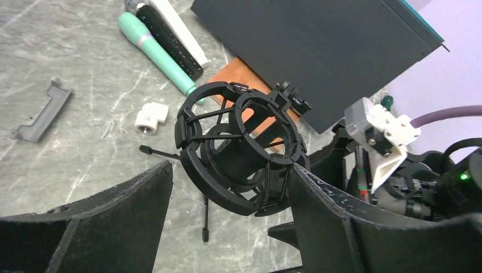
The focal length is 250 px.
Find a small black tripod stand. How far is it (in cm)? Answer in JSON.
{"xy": [144, 149], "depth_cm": 43.3}
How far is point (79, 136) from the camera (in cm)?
40.0
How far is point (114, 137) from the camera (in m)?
0.423
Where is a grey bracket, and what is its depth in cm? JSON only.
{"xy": [30, 132], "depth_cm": 36.9}
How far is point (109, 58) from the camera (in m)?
0.478
